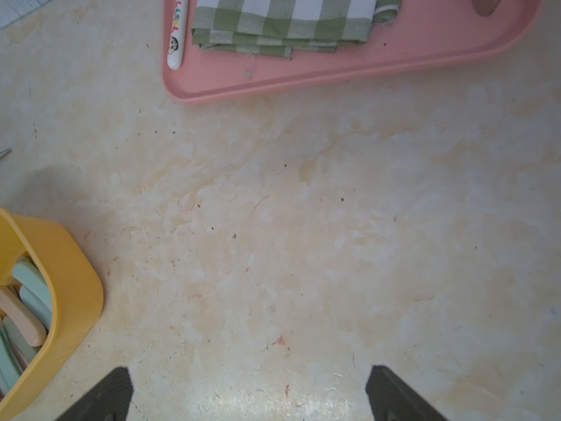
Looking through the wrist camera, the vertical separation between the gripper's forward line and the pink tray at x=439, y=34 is 0.132 m up.
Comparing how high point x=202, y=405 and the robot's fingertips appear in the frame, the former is lower.
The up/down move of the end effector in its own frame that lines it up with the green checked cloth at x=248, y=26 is 0.145 m up.
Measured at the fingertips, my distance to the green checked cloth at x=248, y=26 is 0.261 m.
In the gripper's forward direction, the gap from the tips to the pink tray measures 0.177 m.
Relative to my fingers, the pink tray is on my right.
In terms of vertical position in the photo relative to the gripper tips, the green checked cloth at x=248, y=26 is further up.
